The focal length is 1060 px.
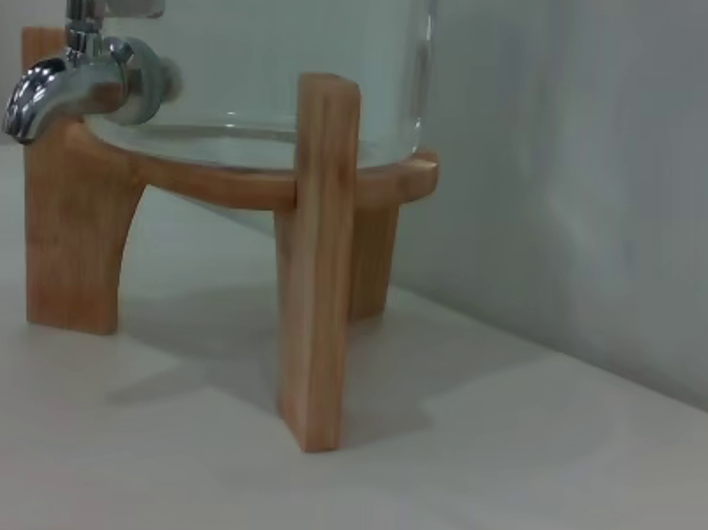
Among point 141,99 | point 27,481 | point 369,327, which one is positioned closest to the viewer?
point 27,481

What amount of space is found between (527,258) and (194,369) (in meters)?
0.187

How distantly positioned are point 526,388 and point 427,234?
0.136 metres

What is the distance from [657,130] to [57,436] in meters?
0.296

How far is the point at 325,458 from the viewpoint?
407mm

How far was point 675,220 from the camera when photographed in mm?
494

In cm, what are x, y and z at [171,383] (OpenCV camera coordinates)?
(-7.9, 5.2, 46.0)

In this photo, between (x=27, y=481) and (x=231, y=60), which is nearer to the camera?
(x=27, y=481)

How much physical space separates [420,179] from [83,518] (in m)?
0.191

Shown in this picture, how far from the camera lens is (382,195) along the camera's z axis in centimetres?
41.9

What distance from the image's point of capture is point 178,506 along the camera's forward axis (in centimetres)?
36.2

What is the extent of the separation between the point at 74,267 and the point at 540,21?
25.7 cm

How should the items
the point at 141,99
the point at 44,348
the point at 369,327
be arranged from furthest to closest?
the point at 369,327 > the point at 44,348 > the point at 141,99

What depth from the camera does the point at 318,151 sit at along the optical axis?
38.1 centimetres

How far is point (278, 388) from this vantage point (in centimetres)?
44.2

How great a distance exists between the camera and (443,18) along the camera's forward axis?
22.68 inches

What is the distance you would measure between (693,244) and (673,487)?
4.85 inches

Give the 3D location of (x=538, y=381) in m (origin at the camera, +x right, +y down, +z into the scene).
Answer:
(0.087, 0.055, 0.506)

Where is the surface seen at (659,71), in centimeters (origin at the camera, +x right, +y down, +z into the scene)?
(13.8, -8.8, 49.0)

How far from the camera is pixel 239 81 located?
0.414 metres

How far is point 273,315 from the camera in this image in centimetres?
56.0

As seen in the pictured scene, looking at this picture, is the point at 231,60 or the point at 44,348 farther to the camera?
the point at 44,348

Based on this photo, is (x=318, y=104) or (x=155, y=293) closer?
(x=318, y=104)
